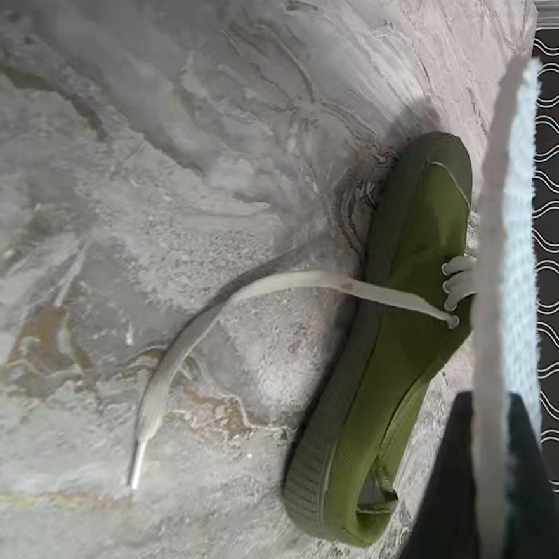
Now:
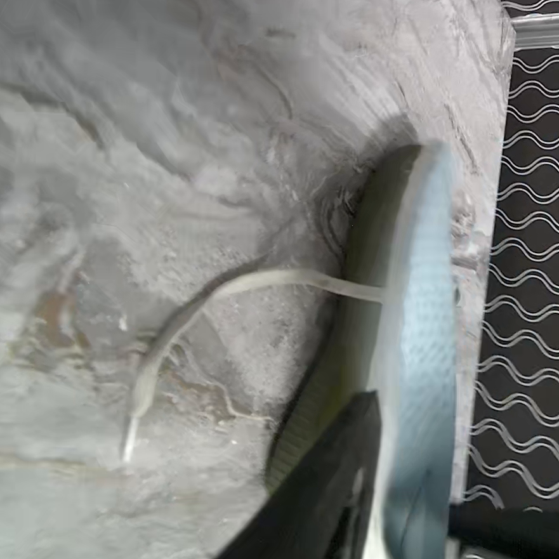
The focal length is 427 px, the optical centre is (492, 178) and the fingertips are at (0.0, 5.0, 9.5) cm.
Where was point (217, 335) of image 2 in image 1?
[232, 344]
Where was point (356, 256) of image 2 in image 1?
[377, 253]
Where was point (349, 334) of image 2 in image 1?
[369, 336]
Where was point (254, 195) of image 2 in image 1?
[273, 188]
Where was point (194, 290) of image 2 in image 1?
[208, 296]
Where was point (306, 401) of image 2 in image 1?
[324, 410]
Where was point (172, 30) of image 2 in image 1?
[183, 0]
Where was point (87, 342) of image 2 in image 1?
[88, 361]
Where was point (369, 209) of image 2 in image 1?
[391, 202]
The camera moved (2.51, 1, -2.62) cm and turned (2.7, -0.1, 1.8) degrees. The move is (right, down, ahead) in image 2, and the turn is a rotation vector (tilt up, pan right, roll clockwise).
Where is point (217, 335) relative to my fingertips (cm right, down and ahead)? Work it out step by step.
Match in image 1: (232, 344)
Lens distortion: small
Corrected for the turn = (232, 344) rotated by (-2.7, 0.1, -1.8) degrees = (234, 376)
Parallax in y = 376 − 335 = 41 px
Pixels from centre = 376 − 178 = 198 px
Depth = (focal length × move down − pixels from centre × move ahead) / parallax = (427 × 1 − 198 × (-2.62)) / 41 = (427 − (-518.76)) / 41 = 945.76 / 41 = 23.1 cm
Right of the camera ≈ -14.9 cm
Down from the camera ≈ 8.0 cm
From the fingertips = (right, down, depth) − fingertips = (-14.9, 8.0, 23.1) − (0.0, 5.0, 9.5) = (-14.9, 3.0, 13.6) cm
Would closing now pinch that exact spot? no
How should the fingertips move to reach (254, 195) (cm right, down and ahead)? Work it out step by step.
Match in image 1: (273, 188)
Lens distortion: small
Corrected for the turn = (273, 188) rotated by (-2.7, 0.1, -1.8) degrees = (274, 215)
Parallax in x = 274 − 254 = 20 px
Pixels from centre = 274 − 492 = -218 px
Depth = (focal length × move right − pixels from centre × move ahead) / parallax = (427 × 2.51 − (-218) × (-2.62)) / 20 = (1071.77 − 571.16) / 20 = 500.61 / 20 = 25.0 cm
Right of the camera = (x − centre x) × depth / focal length = (254 − 492) × 25.0 / 427 = -13.9 cm
Down from the camera = (y − centre y) × depth / focal length = (195 − 178) × 25.0 / 427 = 1.0 cm
From the fingertips = (right, down, depth) − fingertips = (-13.9, 1.0, 25.0) − (0.0, 5.0, 9.5) = (-13.9, -4.0, 15.5) cm
Would closing now pinch that exact spot? no
